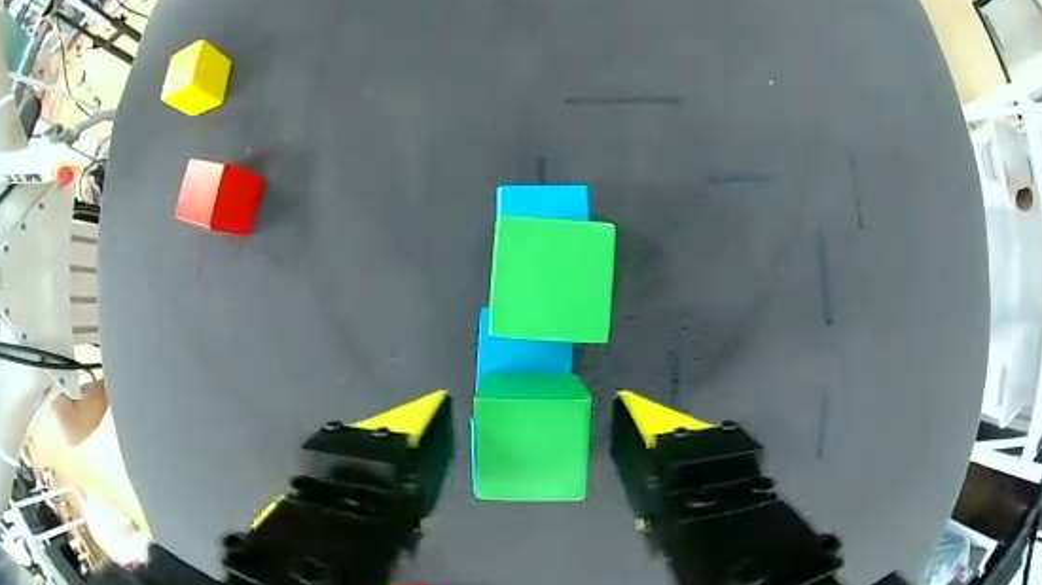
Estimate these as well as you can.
The width across the green cube at pixel x=554, y=265 works out to 0.030 m.
In terms of distance to the camera, between the green cube at pixel x=554, y=265 and the red cube at pixel x=220, y=192 the larger belongs to the red cube.
